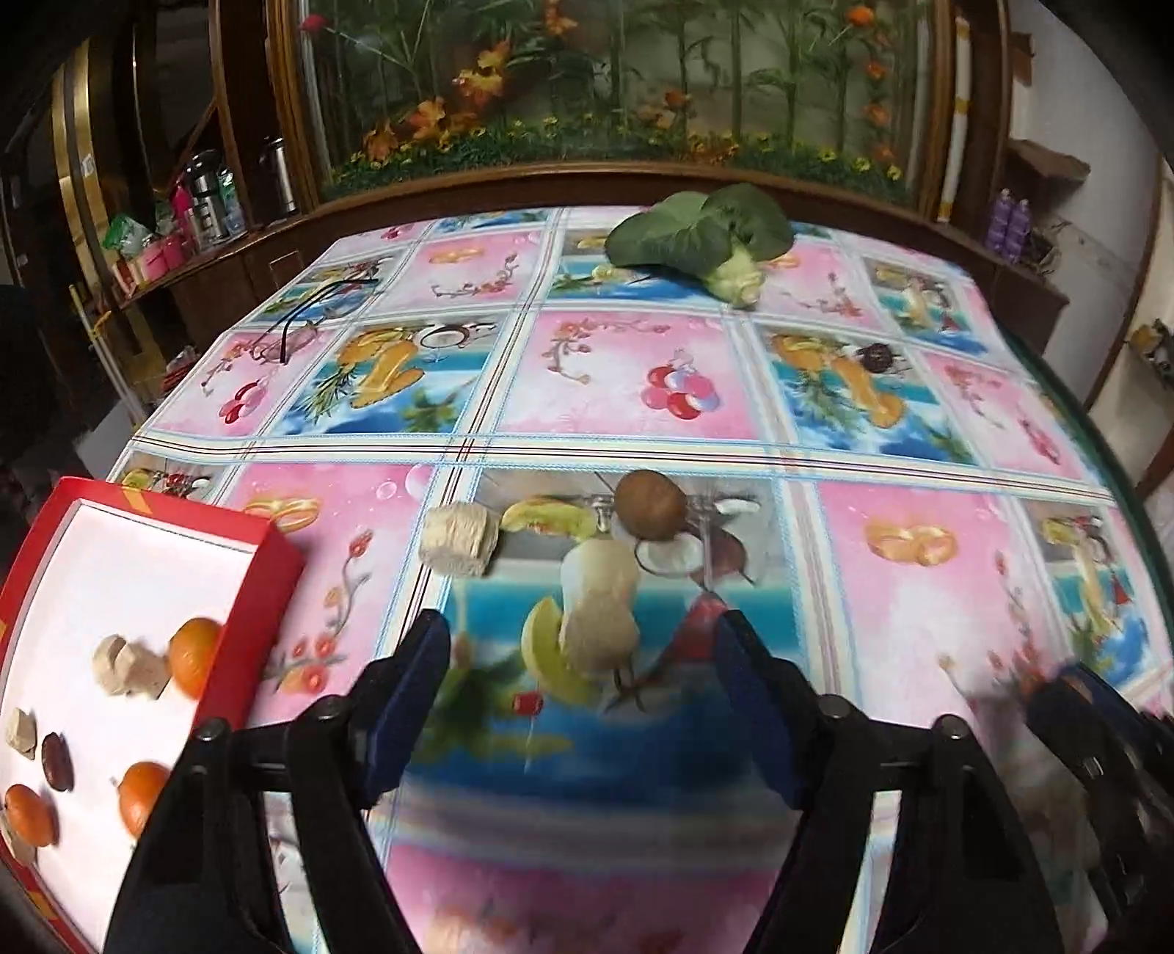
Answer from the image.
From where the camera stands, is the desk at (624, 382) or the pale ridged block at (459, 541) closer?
pale ridged block

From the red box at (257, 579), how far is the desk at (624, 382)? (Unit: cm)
19.2

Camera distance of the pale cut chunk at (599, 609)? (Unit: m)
0.143

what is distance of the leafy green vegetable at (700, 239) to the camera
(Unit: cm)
27.2

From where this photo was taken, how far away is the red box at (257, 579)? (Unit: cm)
12.9

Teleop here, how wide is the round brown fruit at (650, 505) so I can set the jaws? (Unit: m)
0.026

